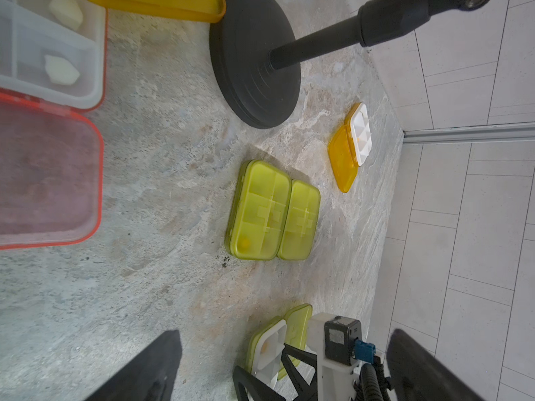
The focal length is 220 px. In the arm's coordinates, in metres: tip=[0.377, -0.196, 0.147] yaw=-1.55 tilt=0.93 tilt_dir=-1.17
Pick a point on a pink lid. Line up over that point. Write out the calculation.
Pink lid: at (36, 146)
Spot straight below the gripper: (154, 261)
Error right in the picture ≈ -0.052 m
Error up in the picture ≈ 0.077 m
Picture right, in the arm's axes = (cos(yaw), sin(yaw)) = (cos(-1.55), sin(-1.55)) = (0.021, -1.000)
Picture up, in the arm's axes = (-sin(yaw), cos(yaw)) = (1.000, 0.021)
Move = error right × picture right + error up × picture up = -0.052 × (0.021, -1.000) + 0.077 × (1.000, 0.021) = (0.076, 0.054) m
Goal = tip + move = (0.377, -0.196) + (0.076, 0.054) = (0.453, -0.142) m
Distance to move = √(0.076² + 0.054²) = 0.093 m
Lined up to begin with (within 0.02 m)? 0.093 ≥ 0.02, so no
